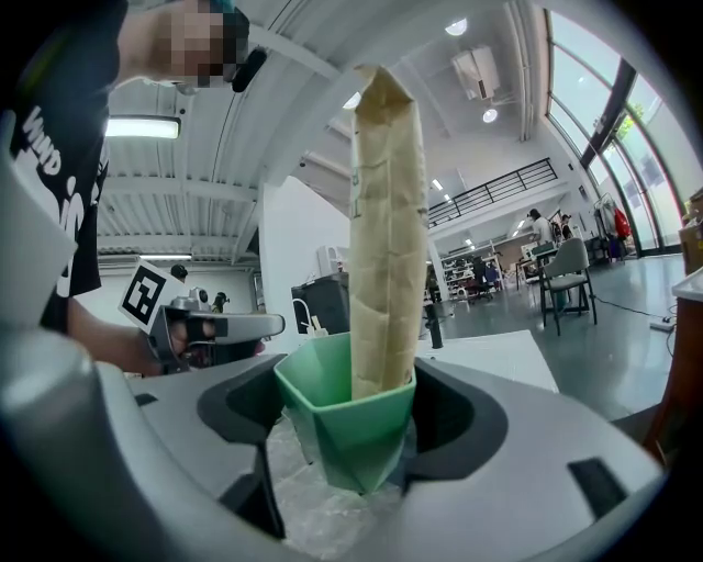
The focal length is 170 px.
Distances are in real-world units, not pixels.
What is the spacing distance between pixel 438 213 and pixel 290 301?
21.349ft

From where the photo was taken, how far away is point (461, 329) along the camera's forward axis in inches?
86.52

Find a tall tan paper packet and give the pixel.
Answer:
[387,221]

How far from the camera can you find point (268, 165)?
65.93 inches

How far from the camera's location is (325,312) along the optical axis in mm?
1669

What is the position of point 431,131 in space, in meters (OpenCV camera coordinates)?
(2.781, -5.192, 4.375)

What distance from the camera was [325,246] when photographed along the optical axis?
3112 mm

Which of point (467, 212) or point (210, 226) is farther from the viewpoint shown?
point (467, 212)

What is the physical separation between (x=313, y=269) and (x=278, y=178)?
1702 millimetres

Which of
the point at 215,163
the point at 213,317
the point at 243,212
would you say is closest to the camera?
the point at 213,317

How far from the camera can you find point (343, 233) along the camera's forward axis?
12.972ft

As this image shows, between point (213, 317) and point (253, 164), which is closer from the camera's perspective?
point (213, 317)

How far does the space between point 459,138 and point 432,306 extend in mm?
7313

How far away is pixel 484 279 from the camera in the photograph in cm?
360.0

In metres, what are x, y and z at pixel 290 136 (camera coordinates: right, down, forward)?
(-0.593, -1.364, 1.255)

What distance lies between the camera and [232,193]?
1.86 meters

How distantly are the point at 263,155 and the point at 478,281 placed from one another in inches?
199.59

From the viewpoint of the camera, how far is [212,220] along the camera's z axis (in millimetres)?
2407
